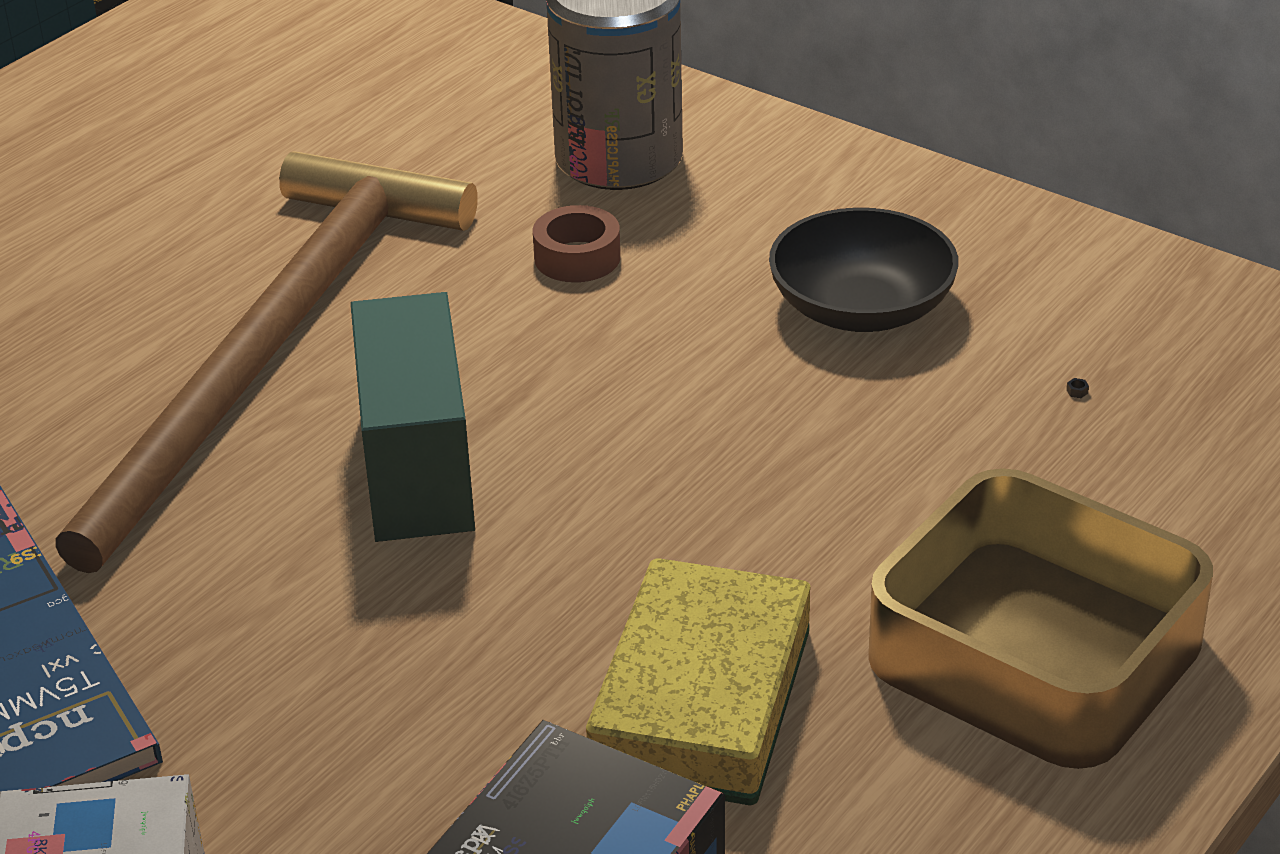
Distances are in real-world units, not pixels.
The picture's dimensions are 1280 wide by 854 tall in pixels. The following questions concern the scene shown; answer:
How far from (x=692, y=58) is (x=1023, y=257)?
1.934 ft

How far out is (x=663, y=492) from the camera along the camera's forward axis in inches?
45.73

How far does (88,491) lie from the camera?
3.849 feet

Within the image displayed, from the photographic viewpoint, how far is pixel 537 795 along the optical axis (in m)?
0.702

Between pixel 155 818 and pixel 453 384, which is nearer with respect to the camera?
pixel 155 818

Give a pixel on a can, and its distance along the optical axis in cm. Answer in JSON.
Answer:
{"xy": [616, 90], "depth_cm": 133.2}

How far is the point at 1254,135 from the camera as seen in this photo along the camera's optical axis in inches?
61.91

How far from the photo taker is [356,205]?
4.345 feet

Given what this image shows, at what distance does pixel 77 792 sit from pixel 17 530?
24.5cm

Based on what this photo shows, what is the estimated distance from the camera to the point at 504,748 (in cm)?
102.9

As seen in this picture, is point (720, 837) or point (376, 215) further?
point (376, 215)

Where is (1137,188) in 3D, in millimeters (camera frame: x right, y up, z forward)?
(340, 163, 1651)

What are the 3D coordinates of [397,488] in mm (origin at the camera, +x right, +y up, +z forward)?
(-112, -28, 1119)

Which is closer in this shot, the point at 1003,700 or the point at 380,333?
the point at 1003,700

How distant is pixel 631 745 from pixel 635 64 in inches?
18.36

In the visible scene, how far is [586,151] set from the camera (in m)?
1.361

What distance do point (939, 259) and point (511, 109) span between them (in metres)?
0.308

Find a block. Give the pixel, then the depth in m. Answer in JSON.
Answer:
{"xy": [412, 417], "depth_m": 1.101}

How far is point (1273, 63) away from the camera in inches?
60.48
